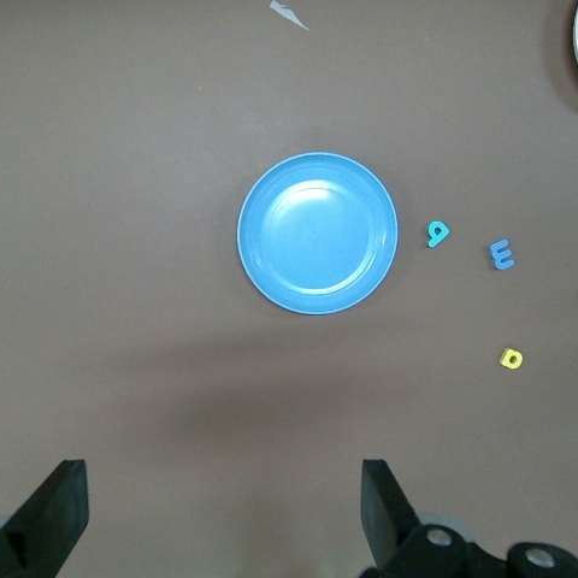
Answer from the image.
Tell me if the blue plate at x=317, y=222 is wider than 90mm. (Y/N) Y
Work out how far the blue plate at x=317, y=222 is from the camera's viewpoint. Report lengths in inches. The blue plate at x=317, y=222 sits about 23.0in away.
